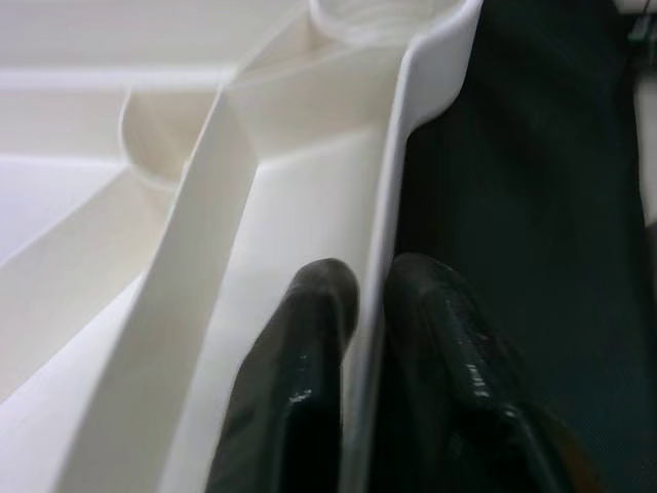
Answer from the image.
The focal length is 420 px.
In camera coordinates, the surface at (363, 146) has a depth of 6.1 inches.
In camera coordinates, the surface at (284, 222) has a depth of 5.9 inches.
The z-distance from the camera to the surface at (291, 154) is 6.5 inches.
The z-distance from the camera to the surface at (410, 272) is 3.2 inches.
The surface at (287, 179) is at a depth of 6.3 inches.
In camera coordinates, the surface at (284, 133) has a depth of 6.3 inches.
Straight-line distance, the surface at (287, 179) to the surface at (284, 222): 0.8 inches.
